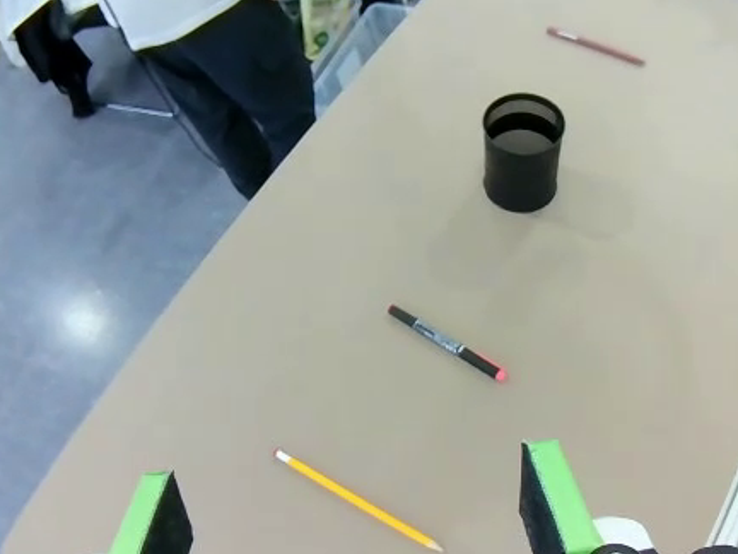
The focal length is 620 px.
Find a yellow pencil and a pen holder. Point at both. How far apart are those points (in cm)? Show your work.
Yellow pencil: pixel (292, 462), depth: about 56.9 cm
Pen holder: pixel (523, 123), depth: about 62.3 cm
Offset in the image plane: about 41.5 cm
Depth offset = 62.3 - 56.9 = 5.4 cm
Distance = sqrt(offset in the image plane^2 + depth offset^2) = sqrt(41.5^2 + 5.4^2) = 41.8 cm
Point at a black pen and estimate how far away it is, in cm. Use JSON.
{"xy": [474, 359], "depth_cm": 58.0}
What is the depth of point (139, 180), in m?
2.089
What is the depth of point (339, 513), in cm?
54.4
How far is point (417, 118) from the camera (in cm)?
73.4
